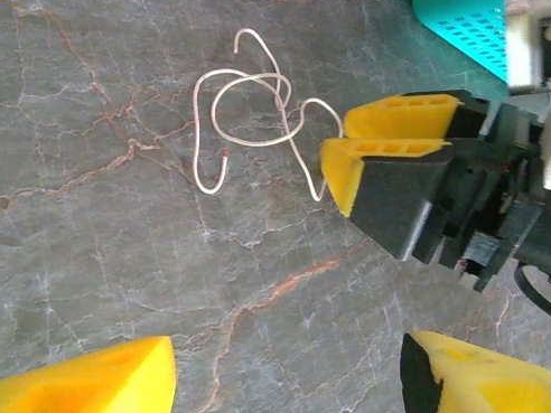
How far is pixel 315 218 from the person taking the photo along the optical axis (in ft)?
0.845

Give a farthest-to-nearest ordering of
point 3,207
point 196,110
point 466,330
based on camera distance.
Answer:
point 466,330 → point 196,110 → point 3,207

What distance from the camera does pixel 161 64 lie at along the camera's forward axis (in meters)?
0.207

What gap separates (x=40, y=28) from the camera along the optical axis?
0.176m

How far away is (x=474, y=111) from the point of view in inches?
8.79

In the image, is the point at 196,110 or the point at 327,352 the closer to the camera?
the point at 196,110

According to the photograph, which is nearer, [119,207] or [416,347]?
[416,347]

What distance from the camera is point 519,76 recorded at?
16.7cm

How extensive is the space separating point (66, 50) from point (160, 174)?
64 millimetres

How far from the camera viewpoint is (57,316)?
170 millimetres

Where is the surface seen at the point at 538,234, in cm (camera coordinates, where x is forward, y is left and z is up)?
(19.4, -11.7, -1.2)

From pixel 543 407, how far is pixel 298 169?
0.195 metres

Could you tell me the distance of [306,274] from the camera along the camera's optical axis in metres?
0.249

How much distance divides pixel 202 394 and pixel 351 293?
4.27 inches

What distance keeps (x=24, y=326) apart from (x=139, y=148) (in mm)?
84

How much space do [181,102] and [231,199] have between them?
54 millimetres

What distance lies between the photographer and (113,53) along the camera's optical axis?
194mm

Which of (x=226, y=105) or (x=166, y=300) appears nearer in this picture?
(x=166, y=300)

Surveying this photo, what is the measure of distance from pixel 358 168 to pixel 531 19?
87mm

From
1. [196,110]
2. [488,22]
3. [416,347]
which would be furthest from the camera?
[488,22]

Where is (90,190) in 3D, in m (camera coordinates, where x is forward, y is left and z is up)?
(0.182, 0.077, 0.007)

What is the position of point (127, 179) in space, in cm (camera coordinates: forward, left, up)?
(19.2, 6.5, 1.2)

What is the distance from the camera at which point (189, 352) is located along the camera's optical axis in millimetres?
202
